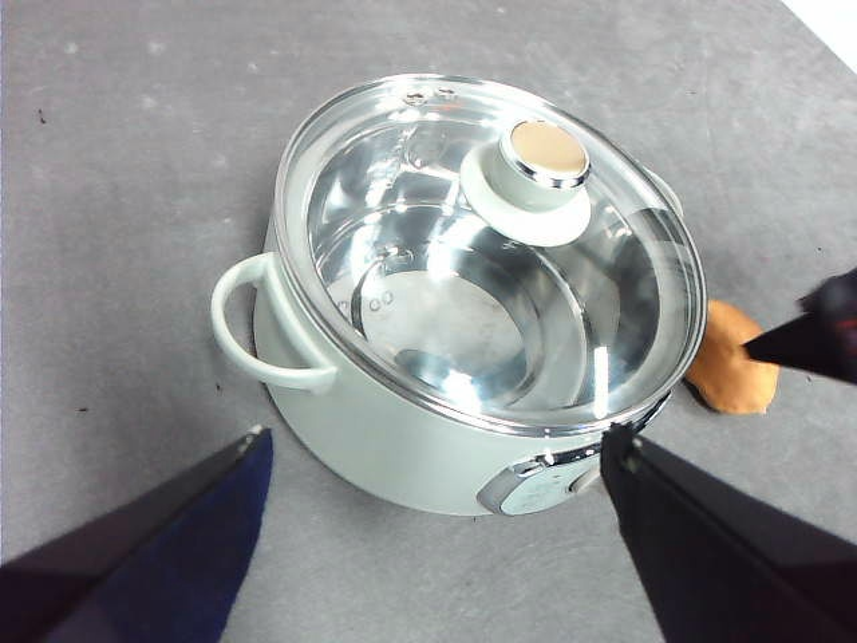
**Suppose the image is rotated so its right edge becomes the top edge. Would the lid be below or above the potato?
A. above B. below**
B. below

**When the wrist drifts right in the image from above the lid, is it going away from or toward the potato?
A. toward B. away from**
A. toward

